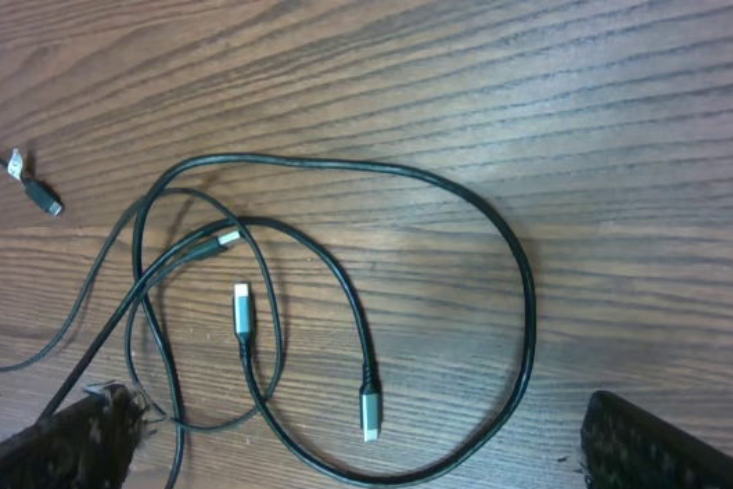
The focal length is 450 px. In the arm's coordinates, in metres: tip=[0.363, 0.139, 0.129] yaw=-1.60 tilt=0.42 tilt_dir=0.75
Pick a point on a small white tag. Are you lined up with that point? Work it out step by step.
Small white tag: at (15, 164)
Going straight down, the gripper lands at: (450, 283)
Gap right in the image ≈ -0.286 m
Gap up in the image ≈ 0.062 m
Image right, in the arm's axes = (cos(yaw), sin(yaw)) = (cos(-1.60), sin(-1.60)) = (-0.029, -1.000)
Image up, in the arm's axes = (-sin(yaw), cos(yaw)) = (1.000, -0.029)
Move = gap right × image right + gap up × image up = -0.286 × (-0.029, -1.000) + 0.062 × (1.000, -0.029) = (0.070, 0.284) m
Target = tip + move = (0.363, 0.139) + (0.070, 0.284) = (0.433, 0.423) m
Distance to move = √(0.070² + 0.284²) = 0.292 m
Lined up (within 0.02 m)? 0.292 ≥ 0.02, so no
